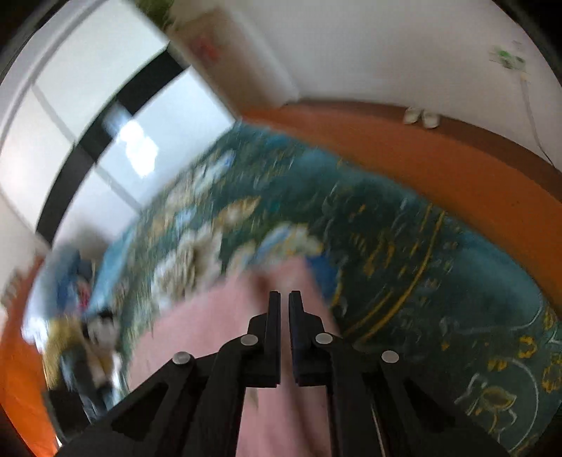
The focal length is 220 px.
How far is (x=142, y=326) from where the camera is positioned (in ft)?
1.292

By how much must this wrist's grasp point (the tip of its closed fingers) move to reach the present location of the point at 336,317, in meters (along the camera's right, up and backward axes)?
(0.051, -0.034, -0.059)

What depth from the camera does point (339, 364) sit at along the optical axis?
6.2 centimetres

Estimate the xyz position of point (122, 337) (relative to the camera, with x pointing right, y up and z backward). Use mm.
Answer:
(-424, -258, -427)

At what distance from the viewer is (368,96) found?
1.473 metres

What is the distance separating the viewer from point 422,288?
0.510ft

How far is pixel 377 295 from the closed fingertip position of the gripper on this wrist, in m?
0.101

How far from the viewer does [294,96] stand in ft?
8.282

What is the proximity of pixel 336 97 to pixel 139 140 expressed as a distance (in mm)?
1931

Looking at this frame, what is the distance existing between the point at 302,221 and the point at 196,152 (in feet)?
4.763

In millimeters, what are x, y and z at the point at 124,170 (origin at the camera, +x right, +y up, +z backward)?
(-1180, 541, -1263)

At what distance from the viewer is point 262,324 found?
9.3 centimetres

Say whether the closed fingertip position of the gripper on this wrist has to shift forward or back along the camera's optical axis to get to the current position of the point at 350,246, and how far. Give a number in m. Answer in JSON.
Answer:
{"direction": "forward", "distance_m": 0.098}

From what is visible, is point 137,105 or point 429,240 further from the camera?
point 137,105

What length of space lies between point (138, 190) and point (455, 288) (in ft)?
6.000

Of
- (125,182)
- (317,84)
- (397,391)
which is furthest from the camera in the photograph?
(317,84)

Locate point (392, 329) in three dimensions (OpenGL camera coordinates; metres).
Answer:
(0.093, -0.073, -0.151)

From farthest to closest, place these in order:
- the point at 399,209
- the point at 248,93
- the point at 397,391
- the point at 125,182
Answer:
1. the point at 248,93
2. the point at 125,182
3. the point at 399,209
4. the point at 397,391

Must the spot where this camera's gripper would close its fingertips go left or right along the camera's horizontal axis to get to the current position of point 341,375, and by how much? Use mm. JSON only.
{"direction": "right", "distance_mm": 18}

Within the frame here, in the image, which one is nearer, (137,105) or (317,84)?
(137,105)

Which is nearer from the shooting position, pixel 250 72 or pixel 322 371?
pixel 322 371

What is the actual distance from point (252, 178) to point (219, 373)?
46.9 centimetres

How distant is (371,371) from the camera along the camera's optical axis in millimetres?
61

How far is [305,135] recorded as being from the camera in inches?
18.71

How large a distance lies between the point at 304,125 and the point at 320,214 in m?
0.375

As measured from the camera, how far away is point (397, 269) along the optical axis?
181mm

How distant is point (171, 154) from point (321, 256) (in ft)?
5.094
